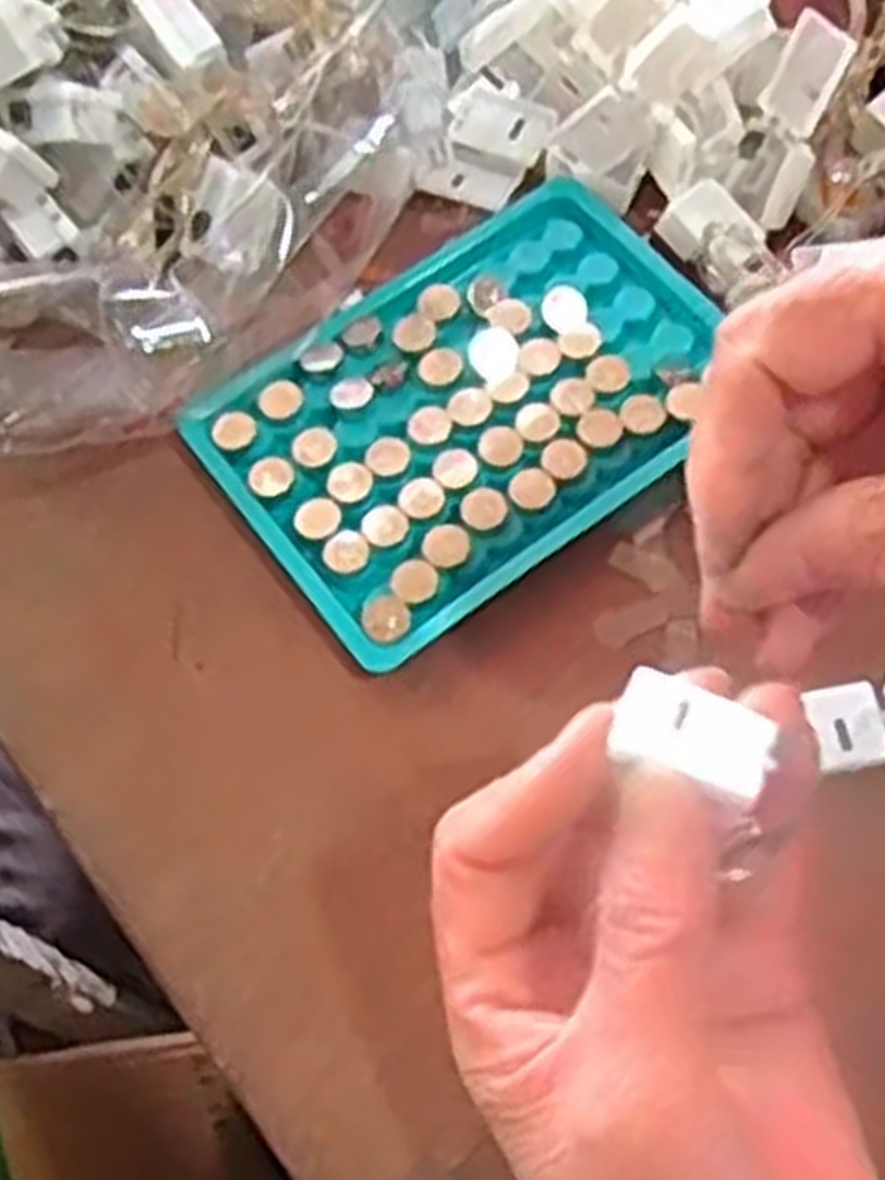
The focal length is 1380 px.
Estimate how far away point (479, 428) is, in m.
0.353
